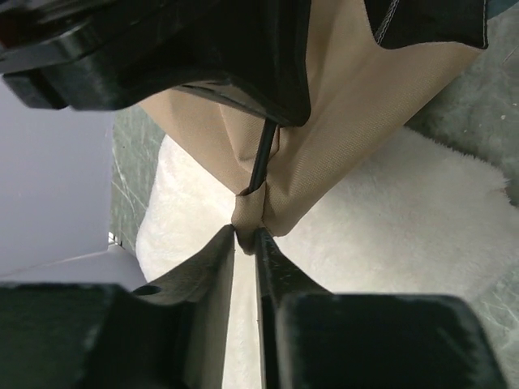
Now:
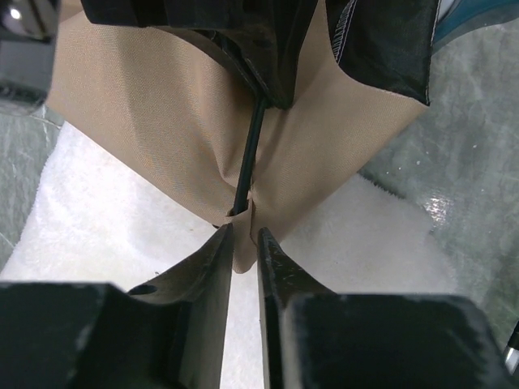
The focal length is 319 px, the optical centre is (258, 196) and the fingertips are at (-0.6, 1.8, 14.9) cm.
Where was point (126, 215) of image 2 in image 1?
[212, 181]
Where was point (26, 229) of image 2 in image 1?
[151, 195]
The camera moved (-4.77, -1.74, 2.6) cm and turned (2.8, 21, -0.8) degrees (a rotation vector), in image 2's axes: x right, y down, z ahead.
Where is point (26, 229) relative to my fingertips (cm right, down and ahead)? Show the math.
Match in image 1: (151, 195)
Lens distortion: small, but the shift is too small to rely on once the turn is undone
Depth ≈ 29.8 cm
Right of the camera ≈ -22.0 cm
Down from the camera ≈ 3.1 cm
From the fingertips = (right, down, depth) - fingertips = (-22.0, 3.1, 29.8) - (-0.6, 1.8, 14.9) = (-21.4, 1.3, 14.9) cm
Would closing now pinch that exact spot? no
